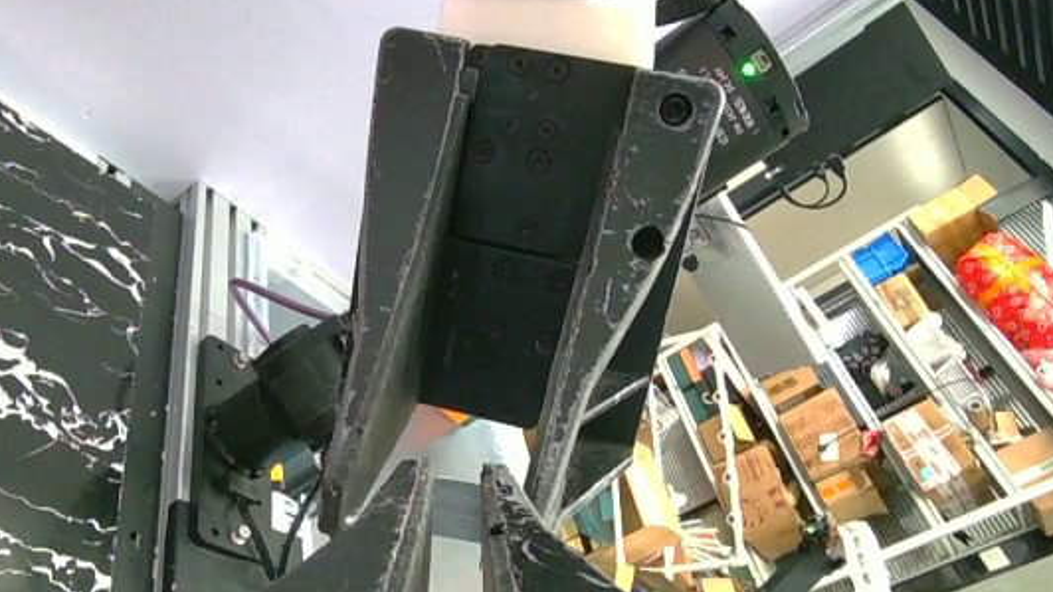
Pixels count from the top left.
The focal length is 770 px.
1. Does a 2.1 ft opening suffice to grasp the box located at [949, 476] across its width? Reply YES or NO.
YES
2. What depth does the camera see the box located at [949, 476] at? A rough figure will do. Tell me briefly.
Seen from the camera, the box located at [949, 476] lies at a depth of 12 ft.
